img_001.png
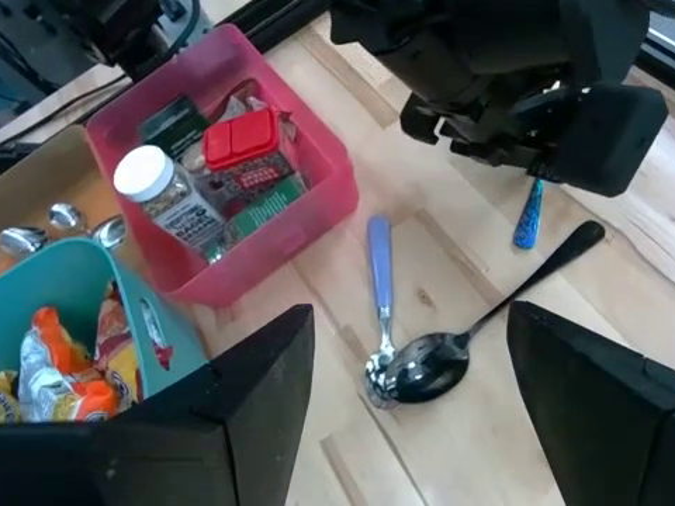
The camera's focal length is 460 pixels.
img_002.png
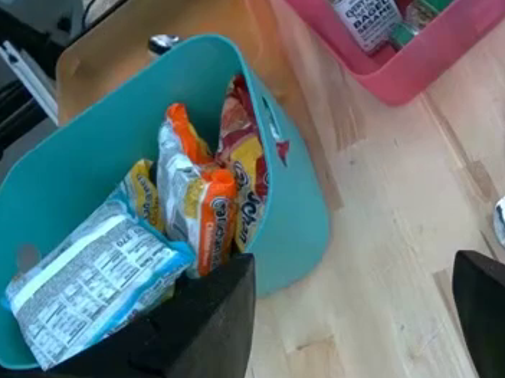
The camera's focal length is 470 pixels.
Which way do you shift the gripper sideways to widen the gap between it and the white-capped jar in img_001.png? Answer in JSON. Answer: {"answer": "right"}
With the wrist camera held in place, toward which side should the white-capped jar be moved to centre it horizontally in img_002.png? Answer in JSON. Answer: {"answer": "left"}
